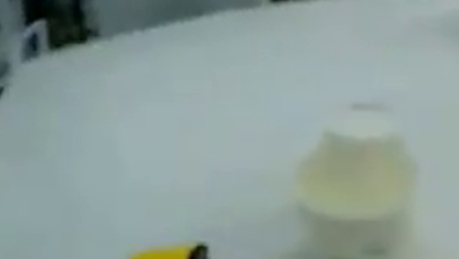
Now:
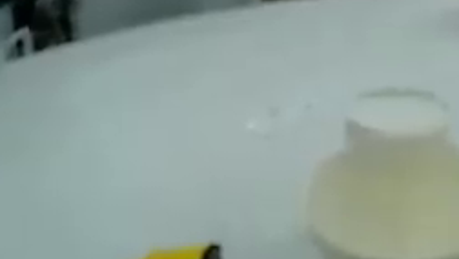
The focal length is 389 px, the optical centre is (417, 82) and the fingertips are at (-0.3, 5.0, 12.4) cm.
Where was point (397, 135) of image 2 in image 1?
[364, 139]
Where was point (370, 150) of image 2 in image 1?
[343, 154]
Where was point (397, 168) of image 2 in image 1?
[368, 171]
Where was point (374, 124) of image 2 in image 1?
[346, 131]
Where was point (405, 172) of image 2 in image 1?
[375, 175]
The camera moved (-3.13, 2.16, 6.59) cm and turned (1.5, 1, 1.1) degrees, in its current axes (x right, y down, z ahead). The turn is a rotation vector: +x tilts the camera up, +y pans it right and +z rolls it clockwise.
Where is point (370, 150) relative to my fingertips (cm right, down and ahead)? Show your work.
Match in image 1: (343, 154)
Lens distortion: too large to triangulate
Depth ≈ 15.8 cm
Right of the camera = (x - centre x) · depth / focal length = (370 - 417) · 15.8 / 389 = -1.9 cm
Down from the camera = (y - centre y) · depth / focal length = (150 - 82) · 15.8 / 389 = 2.8 cm
Offset = (right, down, depth) - fingertips = (-1.9, 2.8, 15.8) - (-0.3, 5.0, 12.4) = (-1.6, -2.2, 3.4) cm
Would closing now pinch that exact spot? no
